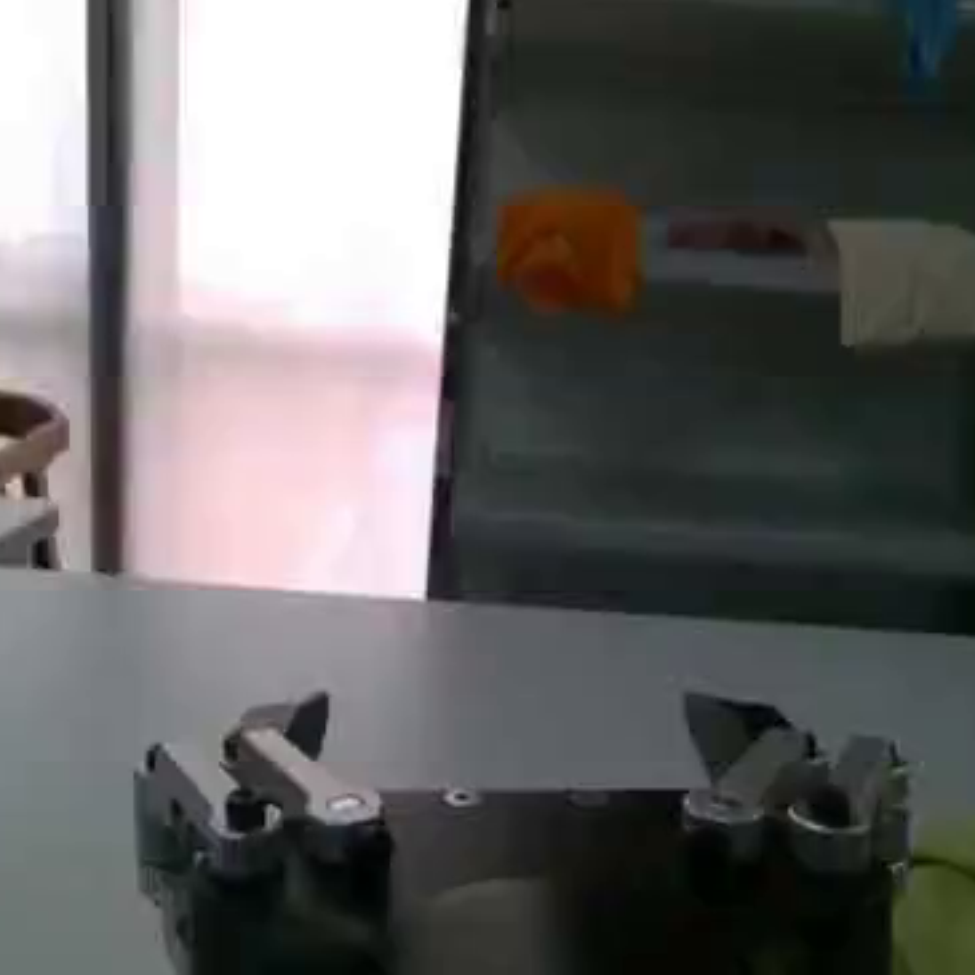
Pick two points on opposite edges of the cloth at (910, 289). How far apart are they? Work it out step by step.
Real span ~ 15.4 cm
Endpoints: (910, 223), (910, 343)
Span in pixels = 343 - 223 = 120 px
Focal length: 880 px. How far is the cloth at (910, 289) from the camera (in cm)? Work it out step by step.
Depth = focal length * real span / span in pixels = 880 * 15.4 / 120 = 112.9 cm
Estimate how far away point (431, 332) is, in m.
1.72
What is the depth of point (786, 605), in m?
1.57
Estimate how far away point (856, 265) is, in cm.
113.0
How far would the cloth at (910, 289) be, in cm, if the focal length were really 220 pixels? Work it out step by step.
Depth = focal length * real span / span in pixels = 220 * 15.4 / 120 = 28.2 cm
